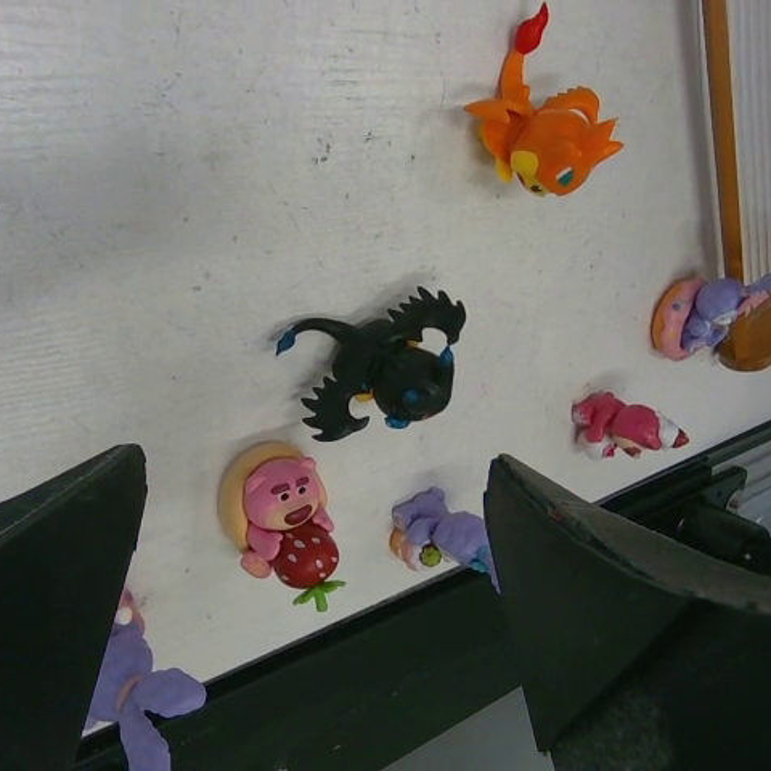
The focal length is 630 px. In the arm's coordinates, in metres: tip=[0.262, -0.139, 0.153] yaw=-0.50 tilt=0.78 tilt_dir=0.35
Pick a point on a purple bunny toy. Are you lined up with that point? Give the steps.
Purple bunny toy: at (129, 689)
Going straight down, the gripper lands at: (141, 339)
Offset right in the picture: about -0.033 m
Offset up in the picture: about -0.124 m
Picture right, in the arm's axes = (cos(yaw), sin(yaw)) = (cos(-0.50), sin(-0.50)) = (0.878, -0.479)
Picture up, in the arm's axes = (-sin(yaw), cos(yaw)) = (0.479, 0.878)
Move = offset right * picture right + offset up * picture up = -0.033 * (0.878, -0.479) + (-0.124) * (0.479, 0.878) = (-0.088, -0.093) m
Goal = tip + move = (0.262, -0.139) + (-0.088, -0.093) = (0.174, -0.232) m
Length of the move = sqrt((-0.088)^2 + (-0.093)^2) = 0.128 m
Lined up (within 0.02 m)? 0.128 >= 0.02, so no
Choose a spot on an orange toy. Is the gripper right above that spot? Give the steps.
Orange toy: at (553, 143)
Going straight down, the gripper lands at: (141, 339)
Offset right in the picture: about 0.177 m
Offset up in the picture: about 0.080 m
Picture right, in the arm's axes = (cos(yaw), sin(yaw)) = (cos(-0.50), sin(-0.50)) = (0.878, -0.479)
Picture up, in the arm's axes = (-sin(yaw), cos(yaw)) = (0.479, 0.878)
Move = offset right * picture right + offset up * picture up = 0.177 * (0.878, -0.479) + 0.080 * (0.479, 0.878) = (0.194, -0.015) m
Goal = tip + move = (0.262, -0.139) + (0.194, -0.015) = (0.456, -0.154) m
Length of the move = sqrt(0.194^2 + (-0.015)^2) = 0.195 m
Lined up (within 0.02 m)? 0.195 >= 0.02, so no
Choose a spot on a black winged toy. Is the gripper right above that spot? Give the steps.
Black winged toy: at (381, 365)
Going straight down, the gripper lands at: (141, 339)
Offset right in the picture: about 0.100 m
Offset up in the picture: about -0.018 m
Picture right, in the arm's axes = (cos(yaw), sin(yaw)) = (cos(-0.50), sin(-0.50)) = (0.878, -0.479)
Picture up, in the arm's axes = (-sin(yaw), cos(yaw)) = (0.479, 0.878)
Move = offset right * picture right + offset up * picture up = 0.100 * (0.878, -0.479) + (-0.018) * (0.479, 0.878) = (0.079, -0.064) m
Goal = tip + move = (0.262, -0.139) + (0.079, -0.064) = (0.341, -0.203) m
Length of the move = sqrt(0.079^2 + (-0.064)^2) = 0.102 m
Lined up (within 0.02 m)? 0.102 >= 0.02, so no
